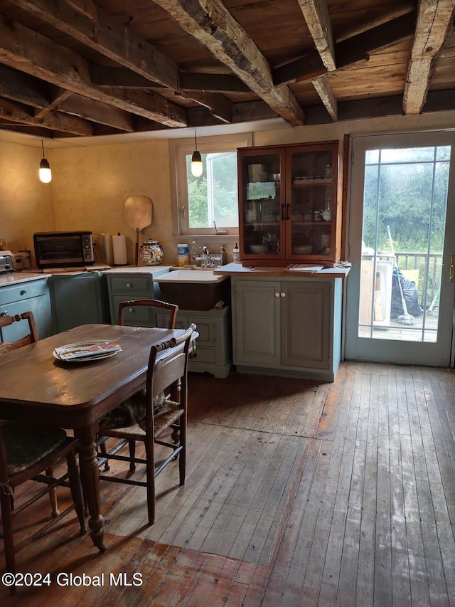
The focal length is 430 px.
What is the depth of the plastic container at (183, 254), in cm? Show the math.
Edges: (182, 243), (183, 266)
Actual size: about 22.2 cm
Size in pixels = sqrt((183 - 182)^2 + (266 - 243)^2) = 23 px
Distance = focal length * actual size / size in pixels = 430 * 22.2 / 23 = 415.0 cm
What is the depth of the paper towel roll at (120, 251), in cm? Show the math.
Edges: (118, 233), (120, 265)
Actual size: about 33.0 cm
Size in pixels = sqrt((120 - 118)^2 + (265 - 233)^2) = 32 px
Distance = focal length * actual size / size in pixels = 430 * 33.0 / 32 = 443.4 cm
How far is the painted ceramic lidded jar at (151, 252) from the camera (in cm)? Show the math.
Edges: (151, 240), (151, 265)
Actual size: about 26.0 cm
Size in pixels = 265 - 240 = 25 px
Distance = focal length * actual size / size in pixels = 430 * 26.0 / 25 = 447.2 cm
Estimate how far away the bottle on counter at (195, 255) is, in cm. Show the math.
Edges: (193, 240), (195, 266)
Actual size: about 25.4 cm
Size in pixels = sqrt((195 - 193)^2 + (266 - 240)^2) = 26 px
Distance = focal length * actual size / size in pixels = 430 * 25.4 / 26 = 420.1 cm
